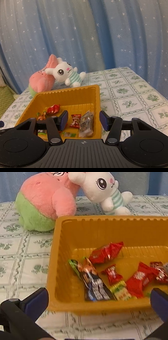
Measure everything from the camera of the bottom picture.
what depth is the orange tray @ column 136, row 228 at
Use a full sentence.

The camera is separated from the orange tray @ column 136, row 228 by 14.6 in.

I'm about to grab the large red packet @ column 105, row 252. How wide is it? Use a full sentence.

Width-wise, the large red packet @ column 105, row 252 comes in at 1.2 in.

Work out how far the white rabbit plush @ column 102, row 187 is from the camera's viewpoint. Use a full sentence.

In camera coordinates, the white rabbit plush @ column 102, row 187 has a depth of 16.7 in.

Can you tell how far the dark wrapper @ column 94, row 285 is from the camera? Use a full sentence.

The dark wrapper @ column 94, row 285 lies at roughly 11.0 in from the camera.

